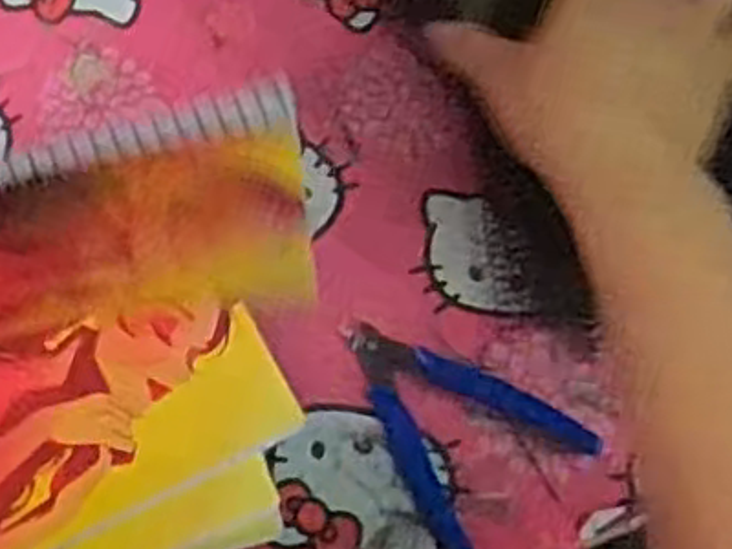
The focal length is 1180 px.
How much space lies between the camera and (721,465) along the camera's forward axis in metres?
0.380

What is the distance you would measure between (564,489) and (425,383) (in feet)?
0.249

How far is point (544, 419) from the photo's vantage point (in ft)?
1.770

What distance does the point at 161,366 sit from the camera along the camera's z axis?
47.9 centimetres

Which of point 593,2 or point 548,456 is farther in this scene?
point 548,456

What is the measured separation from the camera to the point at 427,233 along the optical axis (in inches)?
22.59

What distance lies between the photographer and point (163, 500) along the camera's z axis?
0.464 meters

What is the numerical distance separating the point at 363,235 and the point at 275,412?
0.124 meters

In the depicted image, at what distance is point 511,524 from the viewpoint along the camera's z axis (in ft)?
1.705

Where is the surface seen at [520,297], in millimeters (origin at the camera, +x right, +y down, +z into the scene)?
(72, 11, 559)

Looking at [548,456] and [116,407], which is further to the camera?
[548,456]

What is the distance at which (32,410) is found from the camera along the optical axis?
470 mm

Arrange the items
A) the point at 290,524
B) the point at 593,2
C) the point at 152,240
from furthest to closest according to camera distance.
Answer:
the point at 290,524 → the point at 593,2 → the point at 152,240

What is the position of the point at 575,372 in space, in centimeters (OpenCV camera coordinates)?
(9.4, 4.4, 54.6)

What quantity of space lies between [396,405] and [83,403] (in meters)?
0.145

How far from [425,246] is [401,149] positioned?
5.3cm

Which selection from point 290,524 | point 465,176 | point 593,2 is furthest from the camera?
point 465,176

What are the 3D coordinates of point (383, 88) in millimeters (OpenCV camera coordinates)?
(9, -94, 600)

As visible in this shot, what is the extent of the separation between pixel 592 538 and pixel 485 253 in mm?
139

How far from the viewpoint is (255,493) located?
47.7cm

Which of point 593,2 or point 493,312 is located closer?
point 593,2

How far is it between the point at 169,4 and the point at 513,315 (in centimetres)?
24.2

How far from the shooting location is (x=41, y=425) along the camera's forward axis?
46.9 cm
